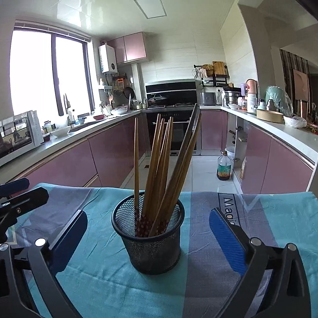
measured depth of the oil bottle at (223, 166) (metres): 1.55
point (229, 159) camera range (metres): 1.55
distance camera to point (239, 139) (metres): 1.41
farther of point (94, 217) and point (184, 261): point (94, 217)
farther object (point (127, 74) | point (76, 141)): point (127, 74)
point (219, 66) observed depth (metres): 2.06
